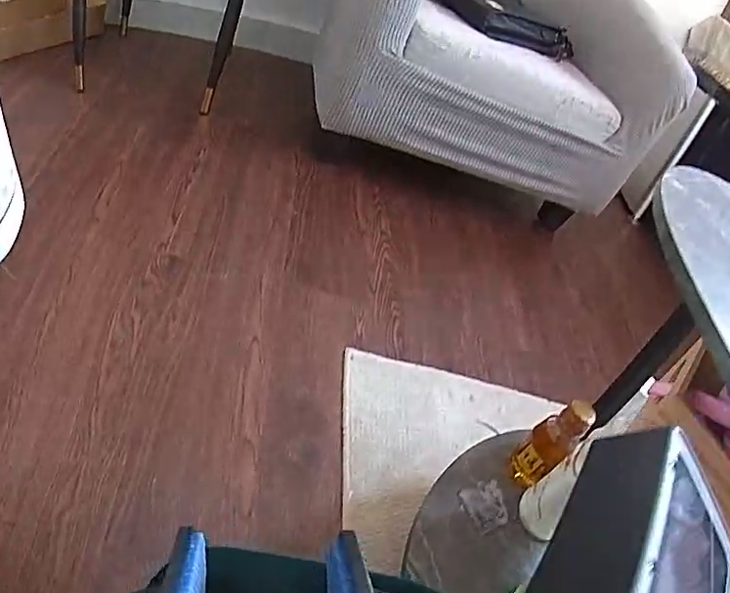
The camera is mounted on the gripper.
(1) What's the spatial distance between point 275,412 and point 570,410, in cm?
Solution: 37.7 cm.
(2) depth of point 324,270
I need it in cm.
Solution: 100.7 cm.
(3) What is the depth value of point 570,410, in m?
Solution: 0.599 m.
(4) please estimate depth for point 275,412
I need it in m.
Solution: 0.768 m.
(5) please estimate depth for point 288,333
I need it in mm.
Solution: 877 mm.
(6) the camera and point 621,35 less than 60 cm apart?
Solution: No.
